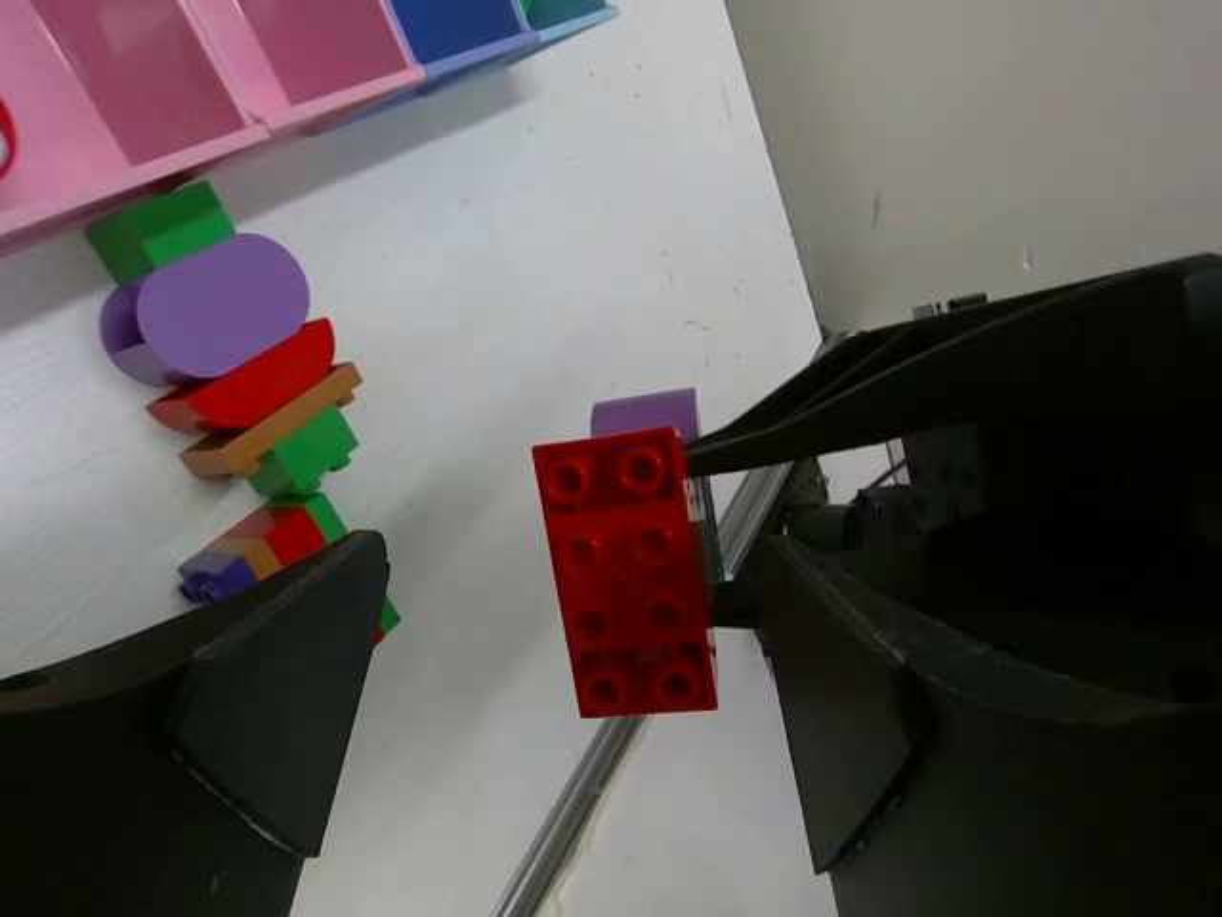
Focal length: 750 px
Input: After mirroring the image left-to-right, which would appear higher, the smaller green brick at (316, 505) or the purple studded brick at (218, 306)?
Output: the purple studded brick
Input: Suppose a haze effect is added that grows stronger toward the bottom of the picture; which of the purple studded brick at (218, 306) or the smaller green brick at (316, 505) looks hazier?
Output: the smaller green brick
